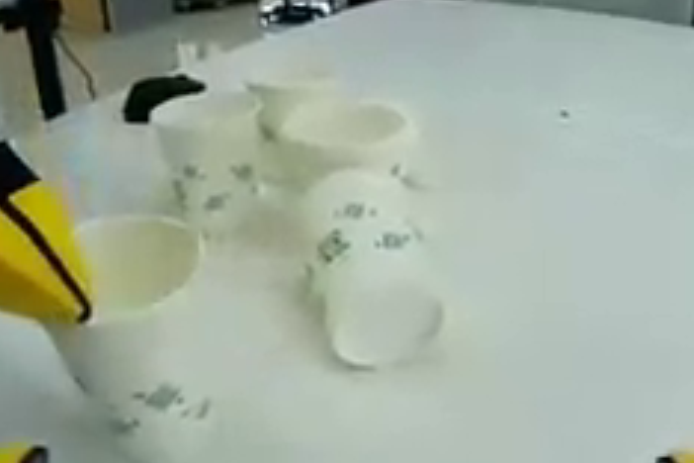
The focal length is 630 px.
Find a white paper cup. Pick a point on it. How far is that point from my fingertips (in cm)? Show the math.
Where the fingertips would meet: pixel (398, 409), depth ≈ 12.8 cm
White paper cup: pixel (330, 138), depth ≈ 36.0 cm
Forward = object depth - fingertip depth = 36.0 - 12.8 = 23.2 cm
Right of the fingertips ≈ -2.0 cm
Down from the fingertips ≈ -6.5 cm
Straight-line distance = sqrt(forward^2 + right^2 + down^2) = sqrt(23.2^2 + (-2.0)^2 + (-6.5)^2) = 24.2 cm
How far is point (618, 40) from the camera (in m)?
0.906
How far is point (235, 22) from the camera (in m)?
4.742
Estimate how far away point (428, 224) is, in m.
0.422
